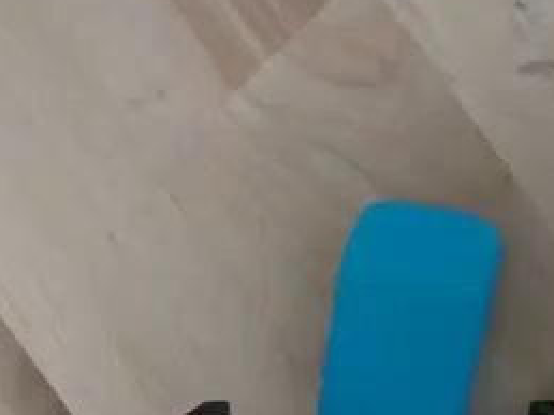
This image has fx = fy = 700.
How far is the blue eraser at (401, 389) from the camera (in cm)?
9.9
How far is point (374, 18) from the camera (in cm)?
9.2
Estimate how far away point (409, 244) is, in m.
0.09
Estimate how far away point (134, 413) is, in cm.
12.0
